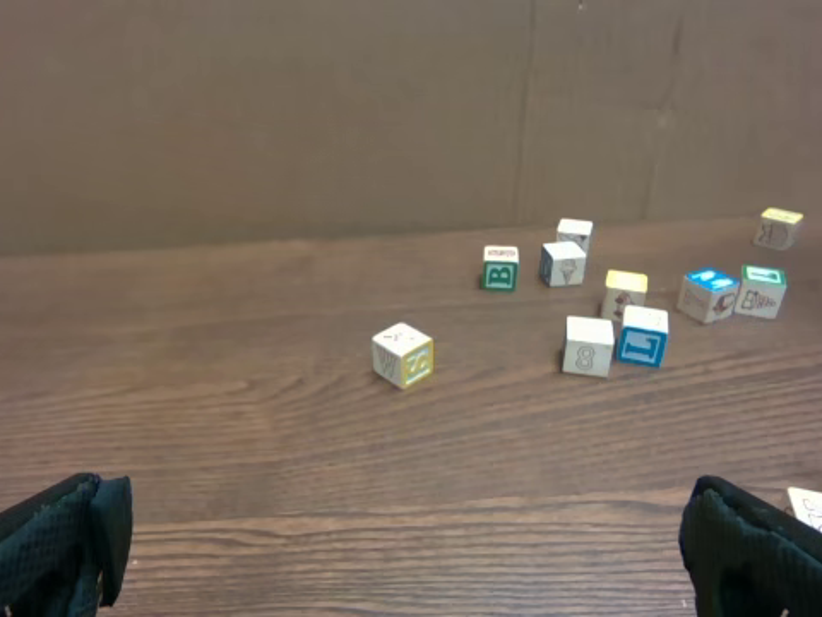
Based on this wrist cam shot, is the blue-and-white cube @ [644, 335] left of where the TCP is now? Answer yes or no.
No
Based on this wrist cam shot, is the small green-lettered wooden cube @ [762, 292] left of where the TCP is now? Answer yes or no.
No
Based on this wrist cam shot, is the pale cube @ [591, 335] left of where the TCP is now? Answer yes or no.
No
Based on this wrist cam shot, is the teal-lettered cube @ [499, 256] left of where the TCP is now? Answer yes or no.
No
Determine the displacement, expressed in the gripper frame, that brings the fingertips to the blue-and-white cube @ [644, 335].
Right by 0.178 m / down by 0.111 m / forward by 0.265 m
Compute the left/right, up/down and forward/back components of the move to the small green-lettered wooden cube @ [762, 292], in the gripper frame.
Right by 0.294 m / down by 0.105 m / forward by 0.323 m
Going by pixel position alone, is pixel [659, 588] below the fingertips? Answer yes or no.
Yes
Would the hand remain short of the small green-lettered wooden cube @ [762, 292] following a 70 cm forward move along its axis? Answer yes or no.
No
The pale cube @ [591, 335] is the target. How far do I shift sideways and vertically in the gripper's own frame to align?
Right by 0.140 m / down by 0.109 m
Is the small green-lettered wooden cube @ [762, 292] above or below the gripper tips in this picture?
Above
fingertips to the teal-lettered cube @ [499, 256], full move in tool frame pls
Right by 0.099 m / down by 0.100 m / forward by 0.388 m
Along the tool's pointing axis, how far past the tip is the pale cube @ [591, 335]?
Around 0.261 m
